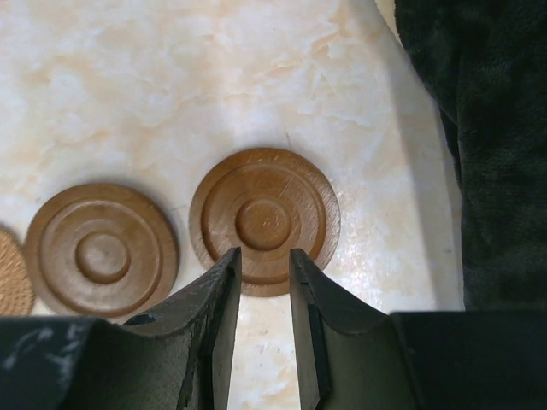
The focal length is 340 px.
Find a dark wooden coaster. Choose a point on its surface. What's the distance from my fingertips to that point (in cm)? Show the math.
Where the fingertips would meet: pixel (265, 253), depth ~ 14.9 cm
Dark wooden coaster: pixel (265, 201), depth ~ 24.4 cm
Forward = object depth - fingertip depth = 24.4 - 14.9 = 9.5 cm
Right of the fingertips ~ -0.2 cm
Down from the fingertips ~ -2.5 cm
Distance = sqrt(forward**2 + right**2 + down**2) = sqrt(9.5**2 + (-0.2)**2 + (-2.5)**2) = 9.8 cm
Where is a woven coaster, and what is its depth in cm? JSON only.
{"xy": [15, 288], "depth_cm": 24.7}
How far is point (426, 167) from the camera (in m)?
0.249
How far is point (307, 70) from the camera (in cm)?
24.1
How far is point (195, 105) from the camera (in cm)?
24.2
